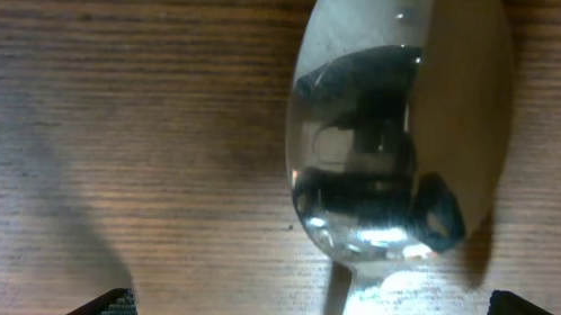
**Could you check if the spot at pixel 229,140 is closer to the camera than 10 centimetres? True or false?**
True

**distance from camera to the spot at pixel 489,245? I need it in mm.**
The depth is 91 millimetres.

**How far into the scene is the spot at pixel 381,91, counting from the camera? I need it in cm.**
Around 7 centimetres.

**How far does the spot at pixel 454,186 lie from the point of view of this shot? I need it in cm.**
It's roughly 7 centimetres from the lens.

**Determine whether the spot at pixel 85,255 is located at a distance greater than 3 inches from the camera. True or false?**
True

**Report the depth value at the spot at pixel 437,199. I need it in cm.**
It's about 7 centimetres away.

